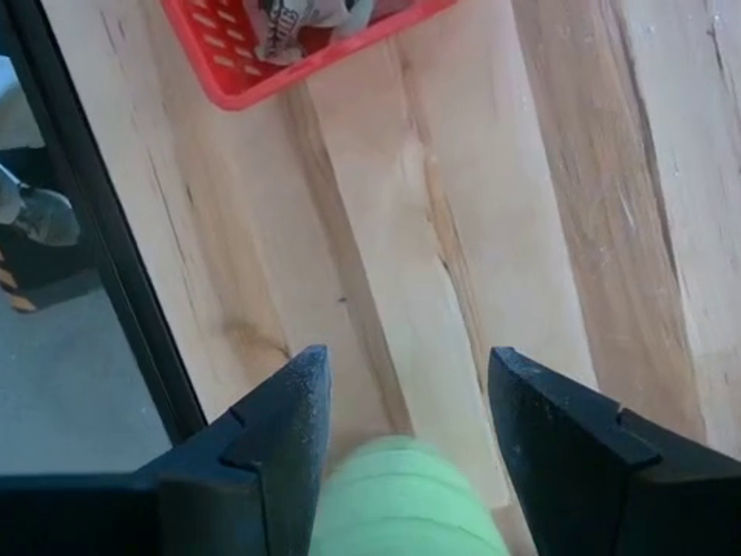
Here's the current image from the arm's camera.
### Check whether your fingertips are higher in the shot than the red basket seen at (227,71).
No

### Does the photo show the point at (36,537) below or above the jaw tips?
Below

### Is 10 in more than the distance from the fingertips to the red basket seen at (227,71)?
Yes

